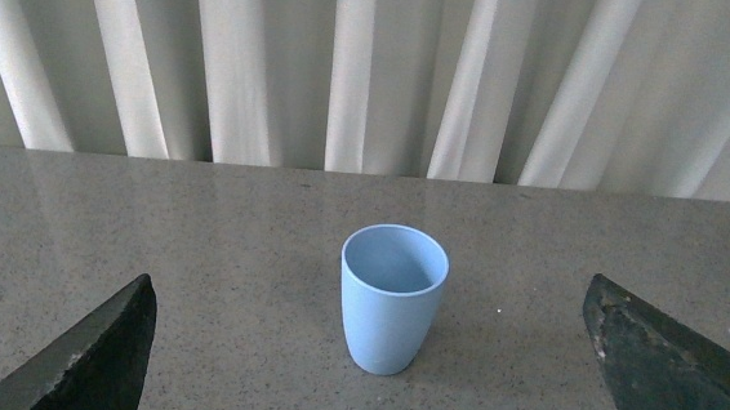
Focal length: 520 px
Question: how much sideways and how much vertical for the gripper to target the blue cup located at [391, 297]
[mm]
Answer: 42 mm right, 170 mm down

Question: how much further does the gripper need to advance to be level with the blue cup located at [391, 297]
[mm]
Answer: 186 mm

